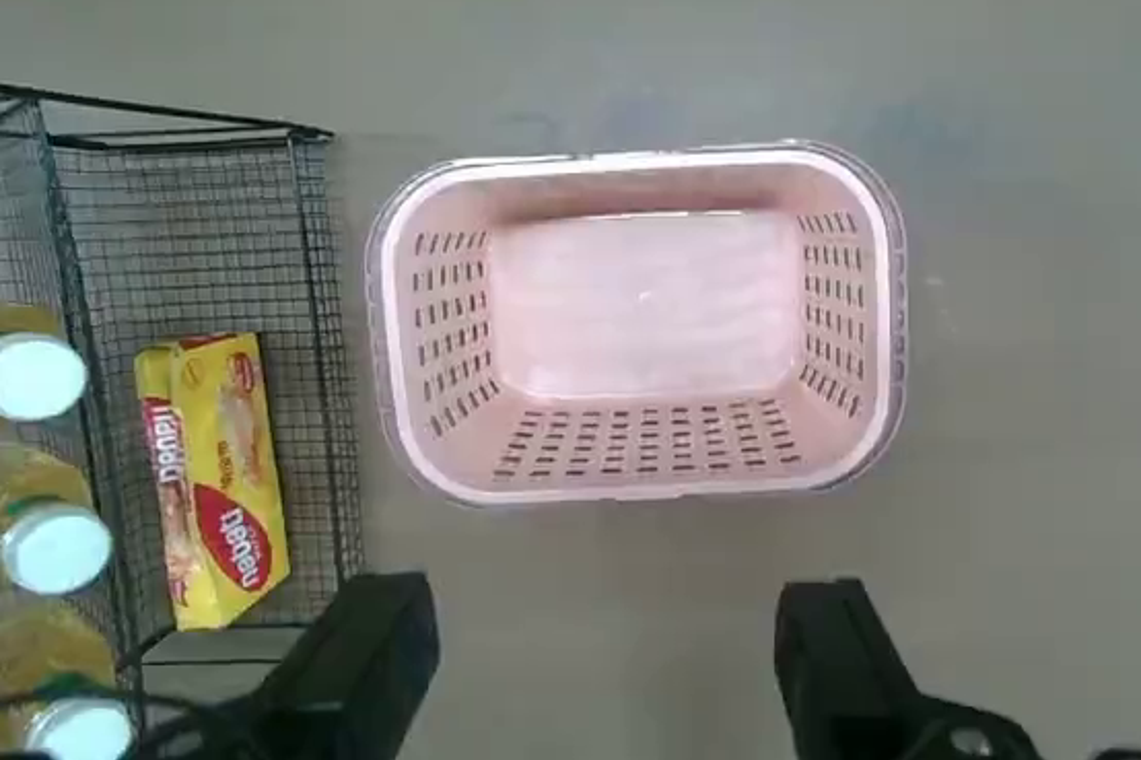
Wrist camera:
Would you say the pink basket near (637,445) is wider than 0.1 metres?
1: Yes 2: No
1
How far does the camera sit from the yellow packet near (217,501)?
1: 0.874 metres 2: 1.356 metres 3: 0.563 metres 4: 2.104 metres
3
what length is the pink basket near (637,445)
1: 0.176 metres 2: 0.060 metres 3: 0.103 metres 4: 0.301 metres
4
